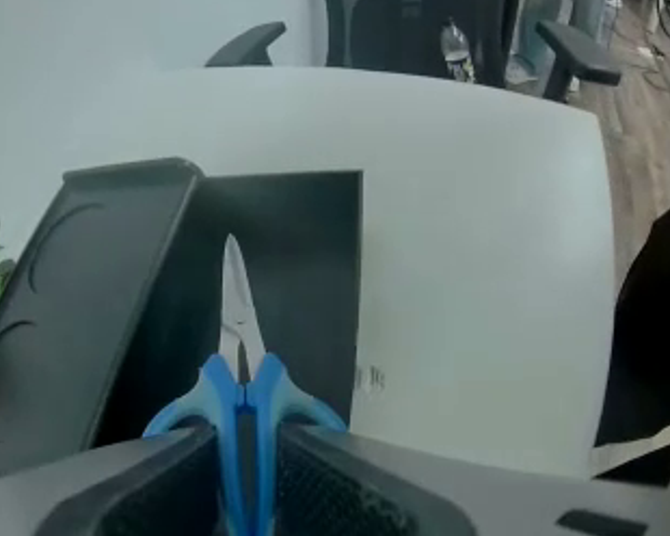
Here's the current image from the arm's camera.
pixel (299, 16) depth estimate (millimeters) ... 738
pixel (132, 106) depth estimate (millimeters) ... 399
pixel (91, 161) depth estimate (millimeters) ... 347
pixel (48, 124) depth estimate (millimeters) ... 292
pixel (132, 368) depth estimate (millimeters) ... 145
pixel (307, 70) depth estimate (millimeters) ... 369
